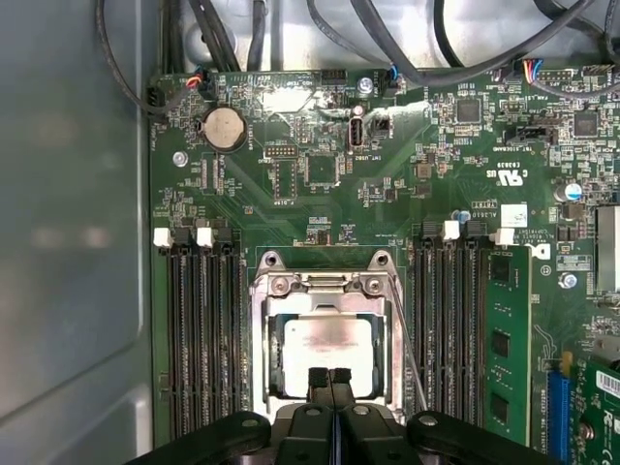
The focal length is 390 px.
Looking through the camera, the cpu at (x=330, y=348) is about 18.6cm away.
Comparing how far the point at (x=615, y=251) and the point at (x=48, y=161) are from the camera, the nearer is the point at (x=48, y=161).
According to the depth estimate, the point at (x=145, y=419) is 19.5cm from the camera.
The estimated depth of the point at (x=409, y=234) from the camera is 19.3cm.
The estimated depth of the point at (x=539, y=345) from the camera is 19.2cm.
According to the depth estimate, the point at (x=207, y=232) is 17.8cm from the camera.
